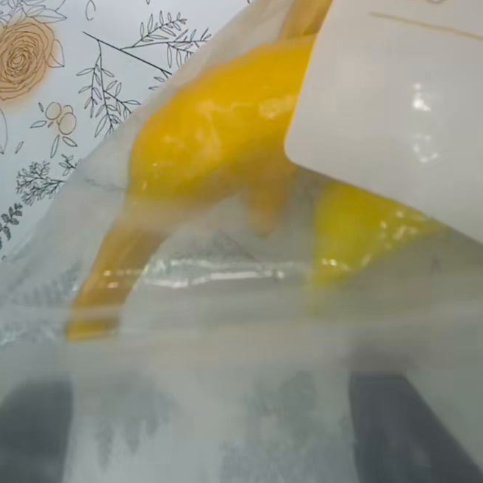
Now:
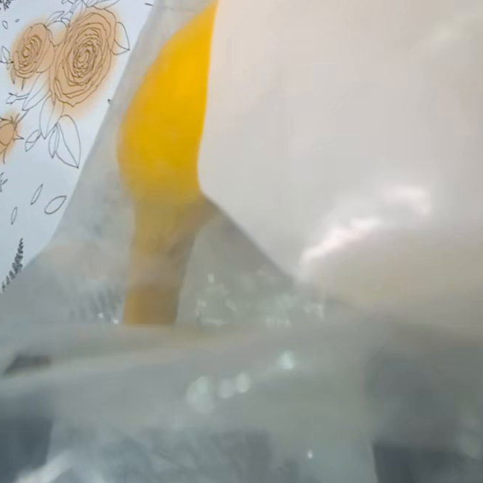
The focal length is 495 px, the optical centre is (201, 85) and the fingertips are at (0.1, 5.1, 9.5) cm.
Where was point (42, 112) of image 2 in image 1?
out of view
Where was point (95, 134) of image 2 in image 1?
[25, 129]
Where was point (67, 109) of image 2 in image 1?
out of view
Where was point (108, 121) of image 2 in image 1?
[41, 121]
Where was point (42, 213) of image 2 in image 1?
out of view
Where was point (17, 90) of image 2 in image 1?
out of view
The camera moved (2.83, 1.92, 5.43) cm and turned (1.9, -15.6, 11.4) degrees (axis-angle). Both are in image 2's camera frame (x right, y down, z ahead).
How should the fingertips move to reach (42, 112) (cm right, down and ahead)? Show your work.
Same point in image 1: out of view, so can't triangulate
Depth by eye ~ 21.9 cm
Right of the camera = (x - centre x) * depth / focal length = (42 - 201) * 21.9 / 495 = -7.0 cm
Down from the camera = (y - centre y) * depth / focal length = (112 - 85) * 21.9 / 495 = 1.2 cm
From the fingertips = (right, down, depth) - fingertips = (-7.0, 1.2, 21.9) - (0.1, 5.1, 9.5) = (-7.1, -3.9, 12.4) cm
Between the fingers? no
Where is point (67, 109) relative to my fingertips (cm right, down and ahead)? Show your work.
Same point in image 1: out of view, so can't triangulate
Depth by eye ~ 20.9 cm
Right of the camera = (x - centre x) * depth / focal length = (67 - 201) * 20.9 / 495 = -5.7 cm
Down from the camera = (y - centre y) * depth / focal length = (109 - 85) * 20.9 / 495 = 1.0 cm
From the fingertips = (right, down, depth) - fingertips = (-5.7, 1.0, 20.9) - (0.1, 5.1, 9.5) = (-5.8, -4.1, 11.4) cm
Between the fingers? no
